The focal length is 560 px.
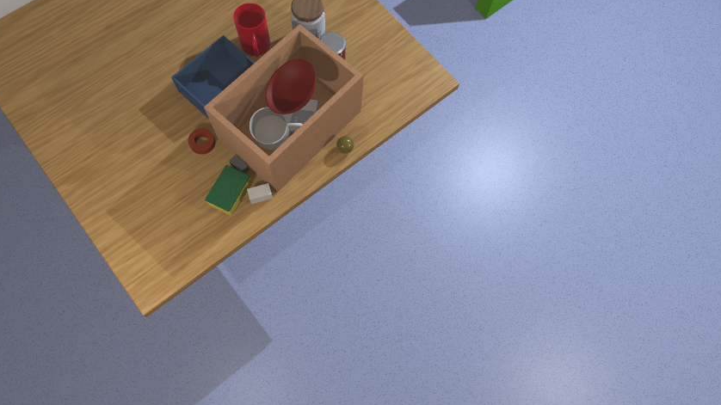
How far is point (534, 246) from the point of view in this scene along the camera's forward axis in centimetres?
216.2

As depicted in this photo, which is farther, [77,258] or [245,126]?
[77,258]

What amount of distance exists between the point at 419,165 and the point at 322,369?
86.7 centimetres

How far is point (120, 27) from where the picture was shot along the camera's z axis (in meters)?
1.486

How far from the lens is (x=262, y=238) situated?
6.987 ft

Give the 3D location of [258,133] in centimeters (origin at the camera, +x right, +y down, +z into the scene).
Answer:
(-24.7, -16.7, 136.5)

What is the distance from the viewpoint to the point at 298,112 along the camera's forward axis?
139.0 centimetres

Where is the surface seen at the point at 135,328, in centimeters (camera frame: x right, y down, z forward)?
(-79.8, 44.8, 200.1)

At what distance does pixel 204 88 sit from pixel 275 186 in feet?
1.132

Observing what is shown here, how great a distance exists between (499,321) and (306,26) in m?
1.275

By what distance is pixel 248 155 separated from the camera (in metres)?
1.266

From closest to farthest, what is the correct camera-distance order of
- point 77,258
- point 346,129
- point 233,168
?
point 233,168
point 346,129
point 77,258

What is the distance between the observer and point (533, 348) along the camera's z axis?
2033 mm

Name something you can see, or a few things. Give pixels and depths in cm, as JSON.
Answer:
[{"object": "bowl", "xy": [291, 87], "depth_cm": 132.0}, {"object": "block", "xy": [238, 164], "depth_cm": 133.8}, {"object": "jar", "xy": [309, 14], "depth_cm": 135.7}, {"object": "ball", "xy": [345, 144], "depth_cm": 135.2}]

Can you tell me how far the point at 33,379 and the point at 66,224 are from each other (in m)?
0.554

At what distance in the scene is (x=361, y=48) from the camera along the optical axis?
1.493m

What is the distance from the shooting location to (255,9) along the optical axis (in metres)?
1.408
